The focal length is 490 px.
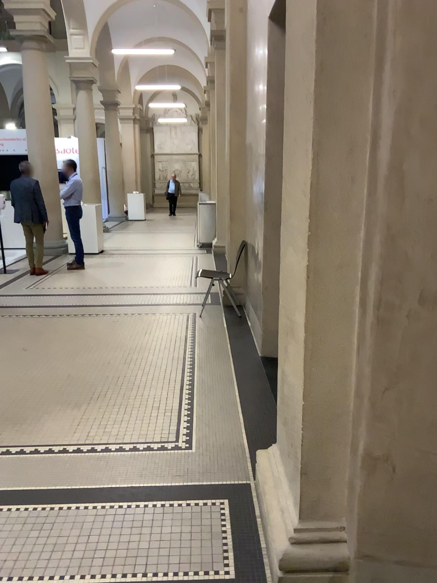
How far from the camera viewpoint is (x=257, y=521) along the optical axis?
2.15 metres

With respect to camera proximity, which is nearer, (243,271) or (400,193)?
(400,193)

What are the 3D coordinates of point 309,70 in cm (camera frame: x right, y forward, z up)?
(27, 148, 67)

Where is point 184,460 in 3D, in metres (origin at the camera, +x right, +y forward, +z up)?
(-0.19, 2.66, -0.93)

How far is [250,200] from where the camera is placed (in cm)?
452

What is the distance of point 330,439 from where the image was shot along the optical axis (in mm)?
1739

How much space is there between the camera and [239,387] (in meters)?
3.58

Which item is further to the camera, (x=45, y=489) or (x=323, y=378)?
(x=45, y=489)

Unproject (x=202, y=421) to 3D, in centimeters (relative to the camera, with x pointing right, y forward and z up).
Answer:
(-11, 309, -84)

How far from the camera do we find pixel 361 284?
5.17 feet

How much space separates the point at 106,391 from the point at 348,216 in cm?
251

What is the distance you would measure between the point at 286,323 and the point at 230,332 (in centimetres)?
285

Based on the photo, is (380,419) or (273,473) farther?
(273,473)

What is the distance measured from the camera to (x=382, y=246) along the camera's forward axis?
1454 millimetres

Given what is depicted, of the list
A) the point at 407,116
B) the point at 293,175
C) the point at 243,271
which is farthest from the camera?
the point at 243,271

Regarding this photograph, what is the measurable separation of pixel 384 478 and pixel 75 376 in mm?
2772

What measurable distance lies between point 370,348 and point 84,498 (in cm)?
163

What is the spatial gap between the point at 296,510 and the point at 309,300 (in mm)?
800

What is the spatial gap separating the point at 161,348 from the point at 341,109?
3.20m

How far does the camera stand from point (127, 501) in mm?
2342

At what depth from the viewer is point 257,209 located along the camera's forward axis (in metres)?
4.29

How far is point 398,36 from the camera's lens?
4.36 ft

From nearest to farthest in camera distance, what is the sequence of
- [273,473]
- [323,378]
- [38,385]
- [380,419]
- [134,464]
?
[380,419] → [323,378] → [273,473] → [134,464] → [38,385]
